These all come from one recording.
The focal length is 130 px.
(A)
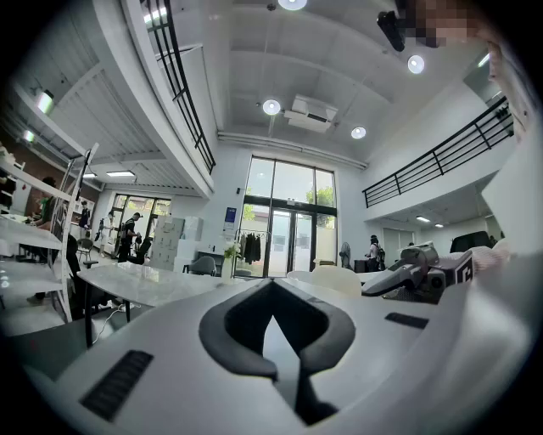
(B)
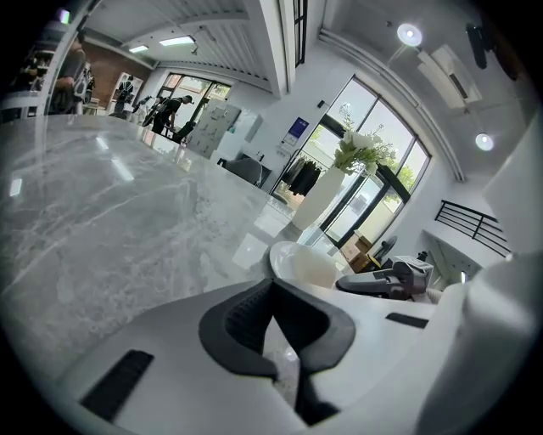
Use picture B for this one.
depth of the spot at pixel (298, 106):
2.4 m.
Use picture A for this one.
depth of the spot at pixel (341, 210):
4.4 m.
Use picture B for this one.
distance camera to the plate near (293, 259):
0.2 m.
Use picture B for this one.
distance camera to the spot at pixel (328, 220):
3.4 m.
